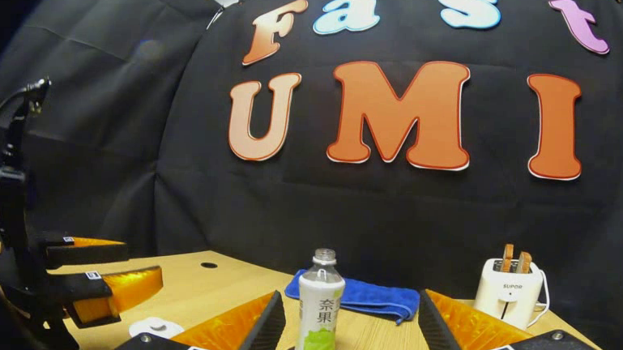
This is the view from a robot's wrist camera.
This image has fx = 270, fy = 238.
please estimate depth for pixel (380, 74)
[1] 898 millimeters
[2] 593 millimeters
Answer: [2]
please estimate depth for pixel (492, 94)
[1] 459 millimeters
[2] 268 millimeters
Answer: [1]
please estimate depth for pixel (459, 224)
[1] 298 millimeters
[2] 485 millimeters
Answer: [2]
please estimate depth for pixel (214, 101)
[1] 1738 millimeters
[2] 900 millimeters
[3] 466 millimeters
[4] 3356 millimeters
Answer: [2]
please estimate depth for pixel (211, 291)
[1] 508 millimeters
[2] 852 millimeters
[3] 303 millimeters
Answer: [1]
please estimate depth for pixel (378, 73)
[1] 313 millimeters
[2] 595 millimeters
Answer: [2]
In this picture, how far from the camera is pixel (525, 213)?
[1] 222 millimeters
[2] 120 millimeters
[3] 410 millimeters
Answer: [3]
